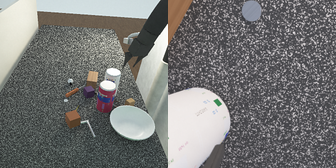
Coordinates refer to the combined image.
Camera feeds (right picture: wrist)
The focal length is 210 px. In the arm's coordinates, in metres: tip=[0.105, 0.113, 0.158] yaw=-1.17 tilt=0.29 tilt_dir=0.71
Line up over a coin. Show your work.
Coin: at (252, 10)
Spot straight below the gripper: (297, 98)
Gap right in the picture ≈ -0.040 m
Gap up in the picture ≈ 0.082 m
Picture right, in the arm's axes = (cos(yaw), sin(yaw)) = (cos(-1.17), sin(-1.17)) = (0.390, -0.921)
Picture up, in the arm's axes = (-sin(yaw), cos(yaw)) = (0.921, 0.390)
Move = gap right · picture right + gap up · picture up = -0.040 · (0.390, -0.921) + 0.082 · (0.921, 0.390) = (0.060, 0.069) m
New position = tip + move = (0.105, 0.113) + (0.060, 0.069) = (0.165, 0.182) m
Length of the move = √(0.060² + 0.069²) = 0.091 m
Lined up to begin with (within 0.02 m)? 0.091 ≥ 0.02, so no
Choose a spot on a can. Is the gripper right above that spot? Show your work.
Can: at (171, 143)
Spot straight below the gripper: (297, 98)
Gap right in the picture ≈ -0.070 m
Gap up in the picture ≈ -0.007 m
Picture right, in the arm's axes = (cos(yaw), sin(yaw)) = (cos(-1.17), sin(-1.17)) = (0.390, -0.921)
Picture up, in the arm's axes = (-sin(yaw), cos(yaw)) = (0.921, 0.390)
Move = gap right · picture right + gap up · picture up = -0.070 · (0.390, -0.921) + (-0.007) · (0.921, 0.390) = (-0.034, 0.062) m
New position = tip + move = (0.105, 0.113) + (-0.034, 0.062) = (0.071, 0.175) m
Length of the move = √((-0.034)² + 0.062²) = 0.071 m
Lined up (within 0.02 m)? 0.071 ≥ 0.02, so no
